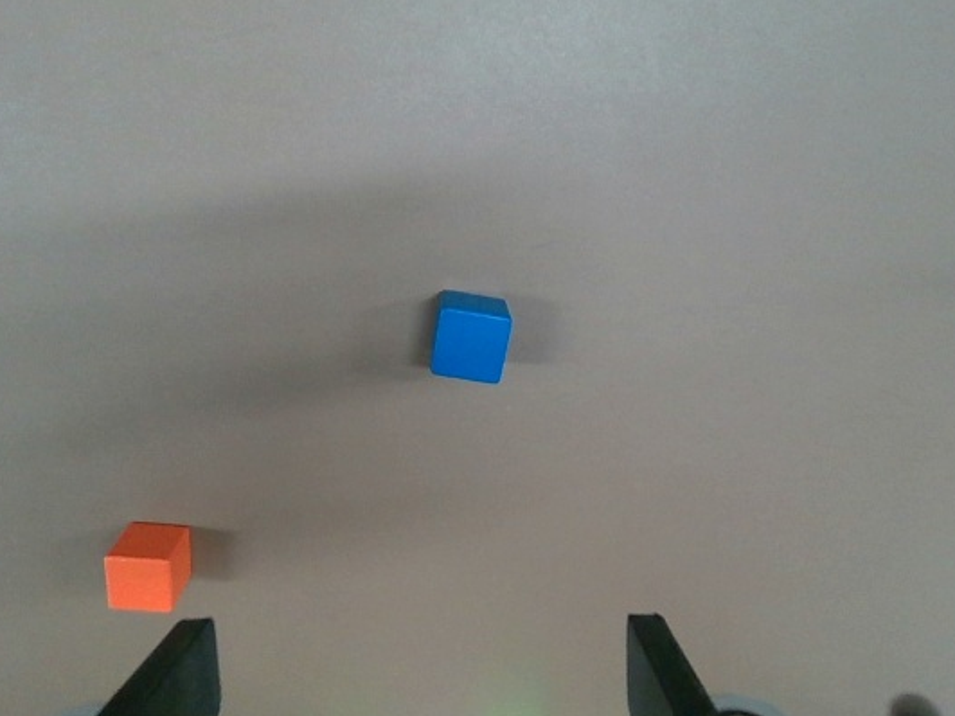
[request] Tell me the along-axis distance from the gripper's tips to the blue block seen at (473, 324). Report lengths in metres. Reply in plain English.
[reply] The axial distance from the jaws to the blue block seen at (473, 324) is 0.32 metres.
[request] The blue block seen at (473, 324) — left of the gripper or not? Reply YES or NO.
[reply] NO
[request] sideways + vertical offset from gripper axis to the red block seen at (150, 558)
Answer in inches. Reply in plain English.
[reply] The in-plane displacement from the gripper axis to the red block seen at (150, 558) amounts to 9 inches left and 5 inches down.
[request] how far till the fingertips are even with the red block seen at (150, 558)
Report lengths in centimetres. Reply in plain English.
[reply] Along the tool axis, the red block seen at (150, 558) sits beyond the tool tip by 36 centimetres.
